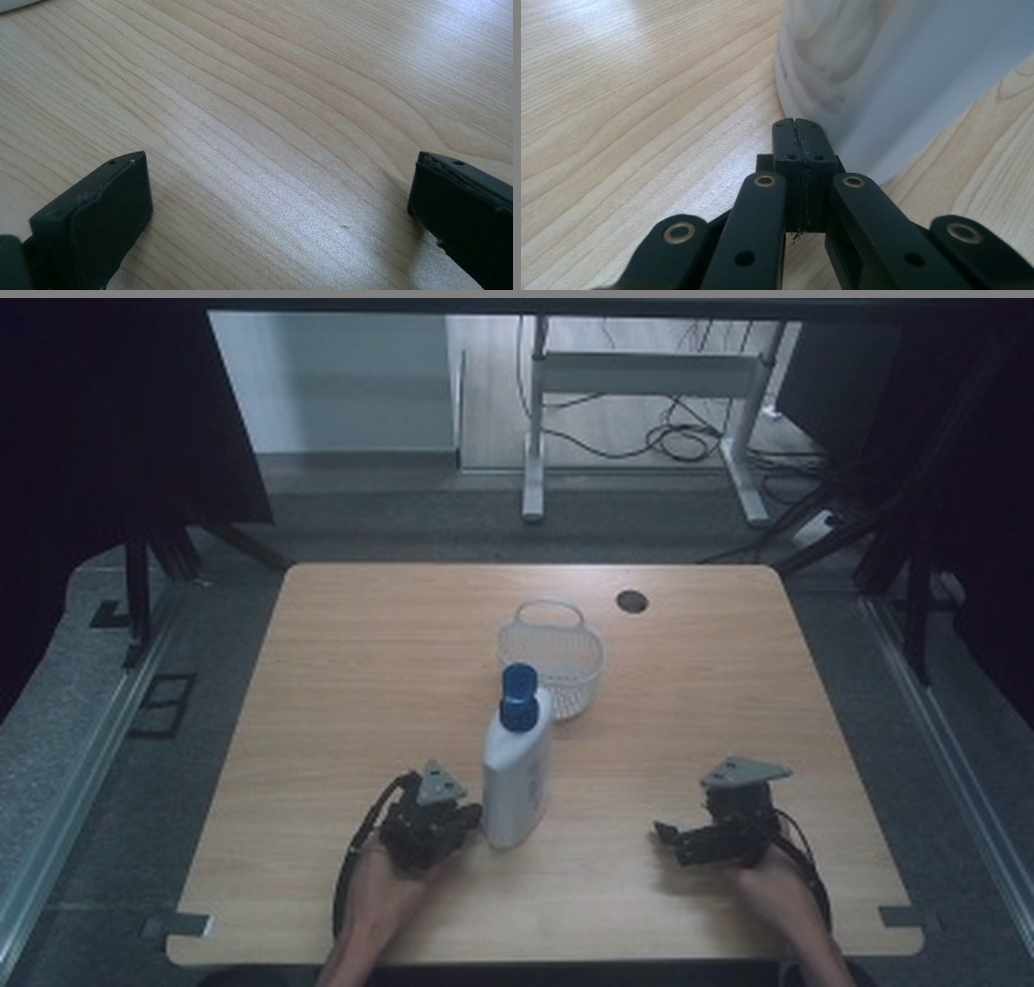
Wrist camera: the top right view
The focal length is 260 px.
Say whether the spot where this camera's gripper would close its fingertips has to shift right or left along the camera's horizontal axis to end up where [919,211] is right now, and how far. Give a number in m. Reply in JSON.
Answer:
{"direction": "right", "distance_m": 0.054}

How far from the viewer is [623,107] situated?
12.6cm

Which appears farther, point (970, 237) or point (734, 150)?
point (734, 150)

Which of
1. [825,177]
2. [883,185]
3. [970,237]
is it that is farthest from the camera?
[883,185]

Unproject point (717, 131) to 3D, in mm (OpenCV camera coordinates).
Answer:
(-29, -7, 125)

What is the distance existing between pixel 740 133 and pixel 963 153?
113 mm

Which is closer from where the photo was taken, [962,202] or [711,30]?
[962,202]

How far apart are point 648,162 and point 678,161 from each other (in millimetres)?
13

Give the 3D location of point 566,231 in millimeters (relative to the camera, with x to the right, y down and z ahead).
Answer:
(-82, 33, 101)

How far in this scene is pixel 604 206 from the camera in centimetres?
10.6

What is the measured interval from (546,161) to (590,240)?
4.2cm

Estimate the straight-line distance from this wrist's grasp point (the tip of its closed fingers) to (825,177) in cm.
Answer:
3.2

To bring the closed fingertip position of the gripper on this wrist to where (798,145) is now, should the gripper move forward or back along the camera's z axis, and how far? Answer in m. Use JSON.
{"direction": "back", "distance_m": 0.022}

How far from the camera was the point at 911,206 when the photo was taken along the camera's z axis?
0.118 m

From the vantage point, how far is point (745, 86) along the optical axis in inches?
5.43

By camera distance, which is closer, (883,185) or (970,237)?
(970,237)

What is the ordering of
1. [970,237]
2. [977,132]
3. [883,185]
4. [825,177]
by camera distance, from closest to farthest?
1. [970,237]
2. [825,177]
3. [883,185]
4. [977,132]

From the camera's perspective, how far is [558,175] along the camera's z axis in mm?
110

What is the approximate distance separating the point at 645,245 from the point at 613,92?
0.102 metres

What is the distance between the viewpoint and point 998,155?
13.4cm

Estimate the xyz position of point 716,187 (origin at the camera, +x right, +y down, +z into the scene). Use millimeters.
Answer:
(-27, 18, 114)

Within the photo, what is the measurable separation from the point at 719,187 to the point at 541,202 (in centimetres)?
7.0

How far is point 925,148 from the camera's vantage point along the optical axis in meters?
0.132

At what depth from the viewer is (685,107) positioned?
0.424 feet

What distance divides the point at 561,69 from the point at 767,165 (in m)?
0.122

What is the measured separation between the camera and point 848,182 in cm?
7.7

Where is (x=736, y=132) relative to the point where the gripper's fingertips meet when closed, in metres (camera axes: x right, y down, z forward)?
(-0.030, -0.008, 0.015)
